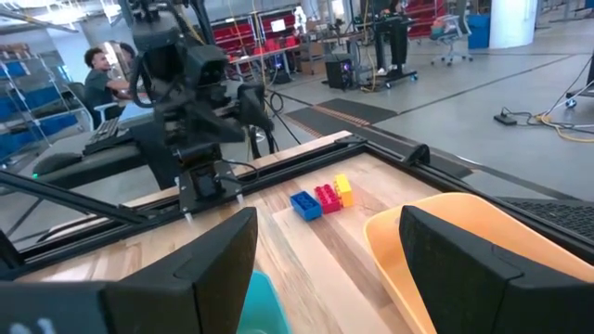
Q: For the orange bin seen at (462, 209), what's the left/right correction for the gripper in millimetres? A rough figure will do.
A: 182mm to the right.
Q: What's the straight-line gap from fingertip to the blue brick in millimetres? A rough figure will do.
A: 415mm.
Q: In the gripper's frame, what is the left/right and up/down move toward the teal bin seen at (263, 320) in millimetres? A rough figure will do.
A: 52mm to the left, then 214mm down.
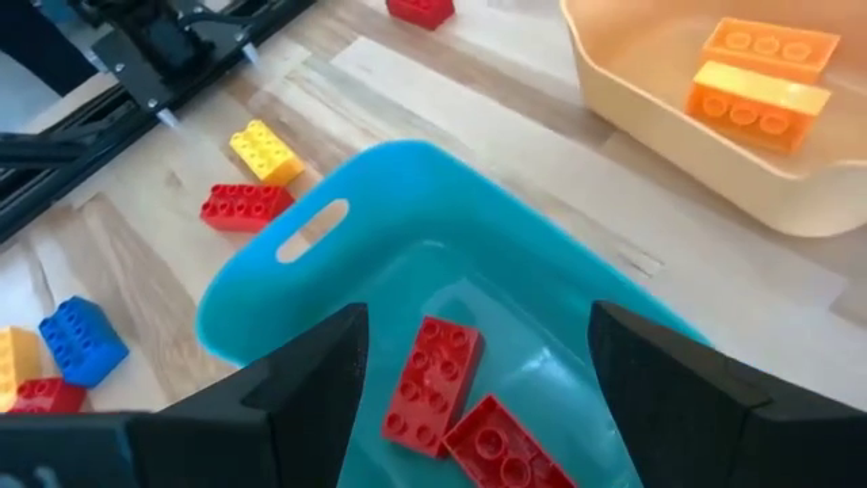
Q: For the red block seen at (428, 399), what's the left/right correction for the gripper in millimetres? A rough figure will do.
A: 16mm to the left.
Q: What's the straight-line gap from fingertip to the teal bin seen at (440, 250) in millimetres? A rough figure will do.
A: 166mm.
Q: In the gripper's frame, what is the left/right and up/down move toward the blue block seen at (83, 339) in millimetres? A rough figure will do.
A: 253mm to the left, then 108mm down.
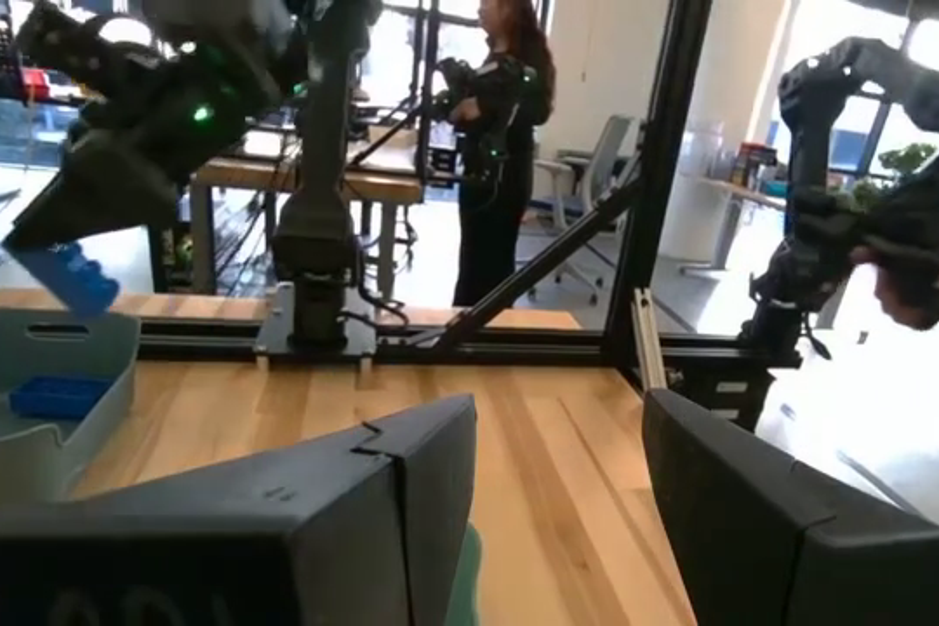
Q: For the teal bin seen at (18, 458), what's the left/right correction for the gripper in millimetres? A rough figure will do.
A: 306mm to the left.
